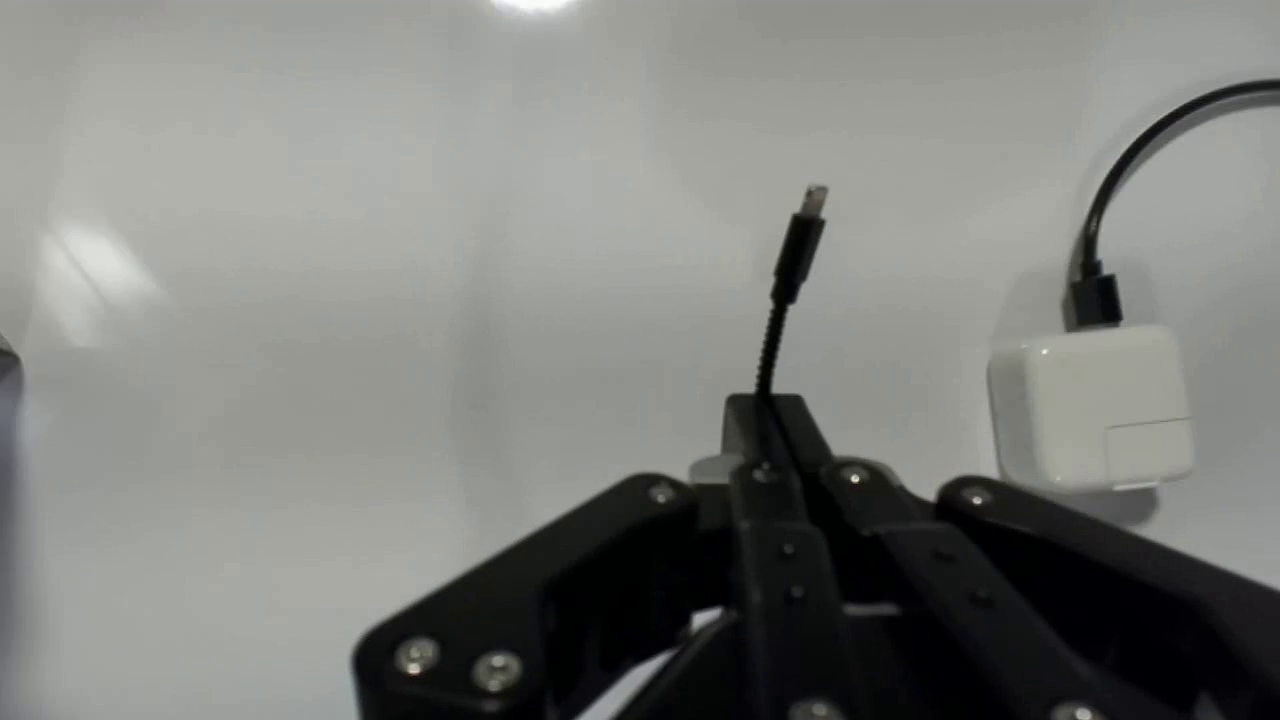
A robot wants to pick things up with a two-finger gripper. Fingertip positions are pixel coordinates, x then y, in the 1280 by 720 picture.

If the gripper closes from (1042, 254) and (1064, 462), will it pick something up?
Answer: No

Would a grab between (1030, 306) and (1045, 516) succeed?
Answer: Yes

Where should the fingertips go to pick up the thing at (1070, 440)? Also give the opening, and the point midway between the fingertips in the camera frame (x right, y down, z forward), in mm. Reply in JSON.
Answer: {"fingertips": [[1042, 319], [1060, 503]], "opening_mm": 59, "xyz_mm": [130, 15, 233]}

